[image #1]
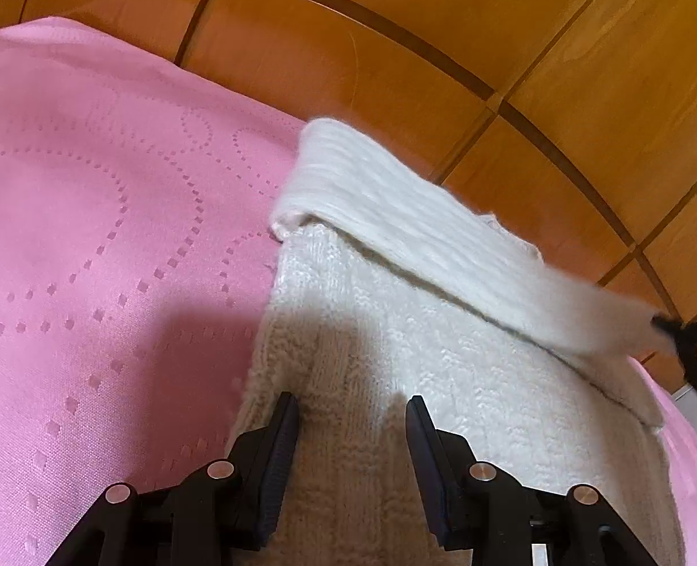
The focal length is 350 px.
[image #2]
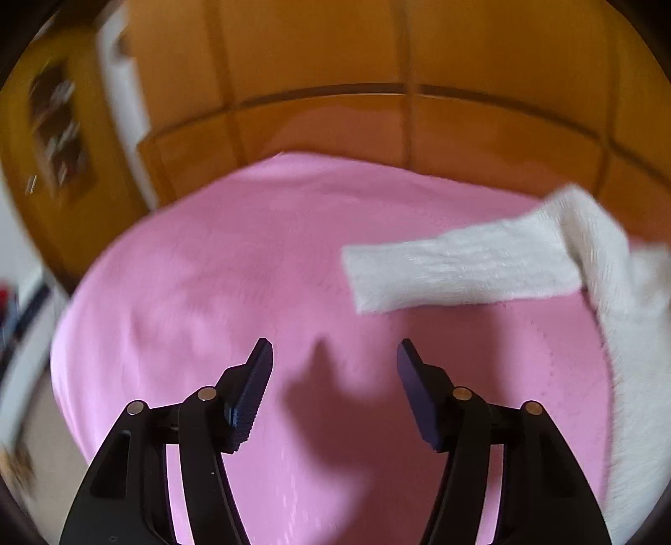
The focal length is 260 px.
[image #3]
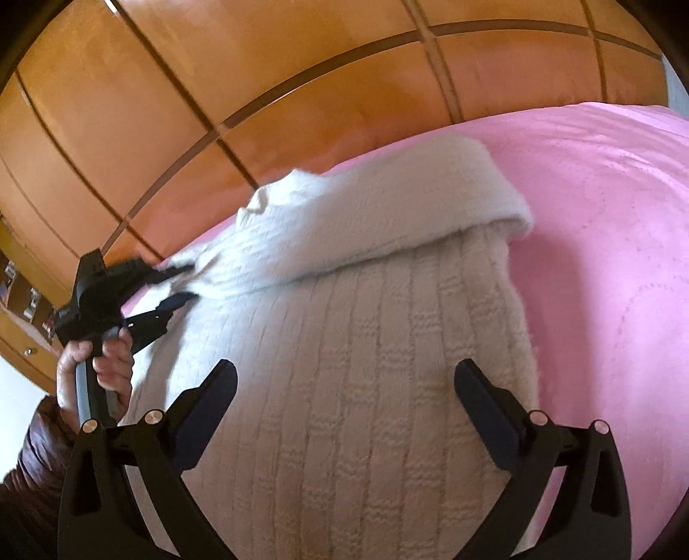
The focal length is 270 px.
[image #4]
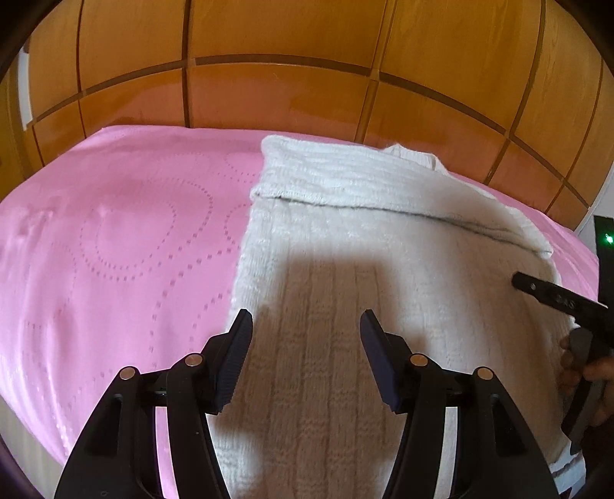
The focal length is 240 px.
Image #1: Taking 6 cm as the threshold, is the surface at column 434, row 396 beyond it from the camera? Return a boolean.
true
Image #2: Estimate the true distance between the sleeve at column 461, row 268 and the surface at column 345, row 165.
28.2 cm
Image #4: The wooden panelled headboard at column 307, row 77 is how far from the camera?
34.9 cm
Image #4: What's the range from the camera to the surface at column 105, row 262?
14.3 cm
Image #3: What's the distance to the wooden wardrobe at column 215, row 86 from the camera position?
30.9 cm
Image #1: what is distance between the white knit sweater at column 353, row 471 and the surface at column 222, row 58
44.3 cm
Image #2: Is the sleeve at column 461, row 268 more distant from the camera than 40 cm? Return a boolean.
false
